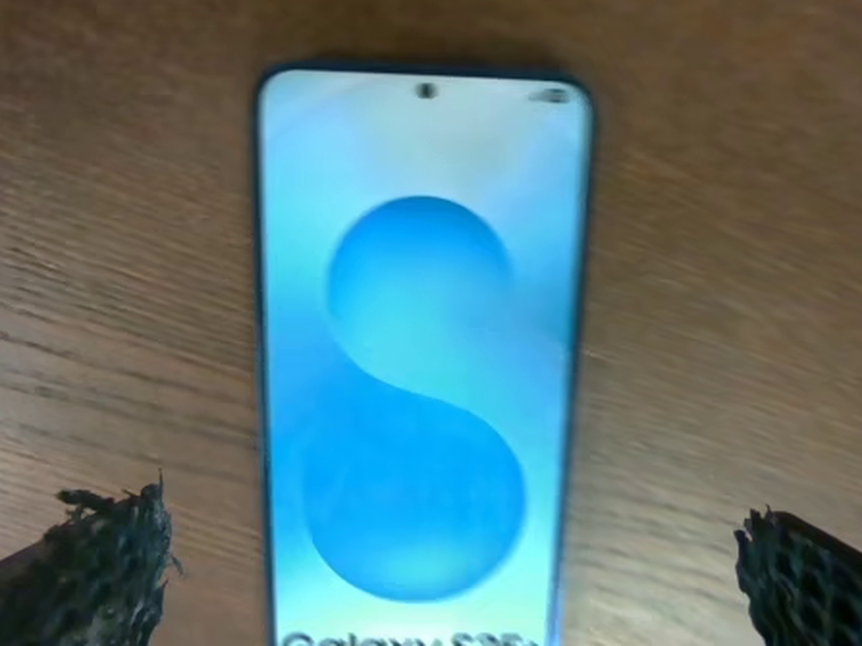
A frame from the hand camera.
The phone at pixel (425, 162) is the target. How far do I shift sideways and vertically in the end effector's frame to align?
Left: 9 mm / up: 41 mm
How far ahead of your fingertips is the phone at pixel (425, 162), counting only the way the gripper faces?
75 mm
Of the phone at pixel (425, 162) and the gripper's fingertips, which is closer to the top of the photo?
The phone at pixel (425, 162)
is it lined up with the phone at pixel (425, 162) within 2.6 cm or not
No
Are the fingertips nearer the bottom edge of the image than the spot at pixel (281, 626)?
No
